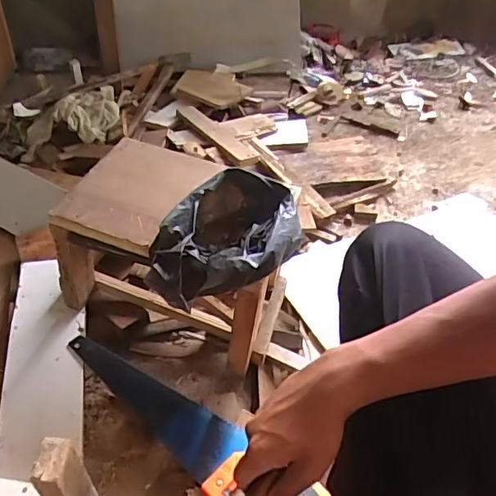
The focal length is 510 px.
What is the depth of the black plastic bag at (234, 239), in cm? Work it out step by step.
Opposite edges: (148, 287), (292, 191)
True size ≈ 22.7 cm
Apparent size = sqrt((292 - 148)^2 + (287 - 191)^2) = 173 px
Distance = focal length * true size / apparent size = 510 * 22.7 / 173 = 66.9 cm
